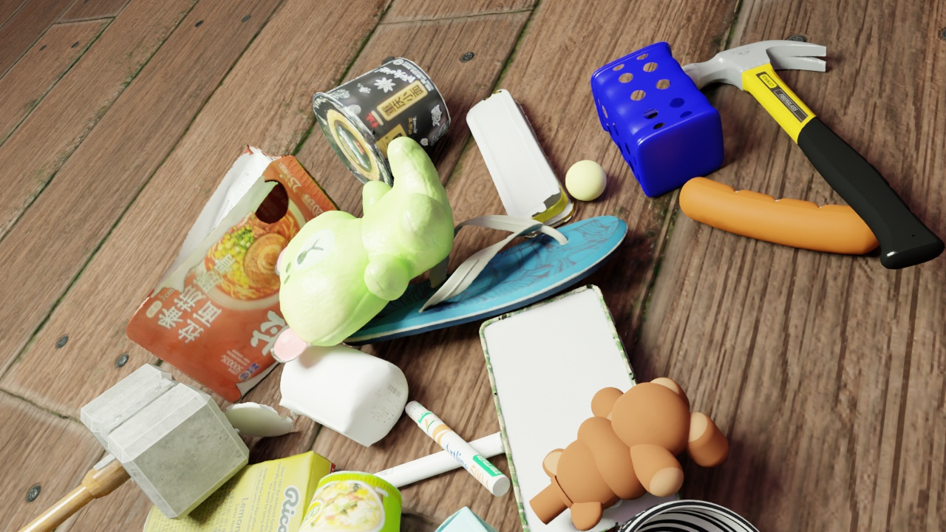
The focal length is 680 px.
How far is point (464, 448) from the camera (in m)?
0.550
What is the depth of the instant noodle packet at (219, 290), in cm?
68.7
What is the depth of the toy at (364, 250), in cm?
61.3
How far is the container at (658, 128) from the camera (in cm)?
65.3
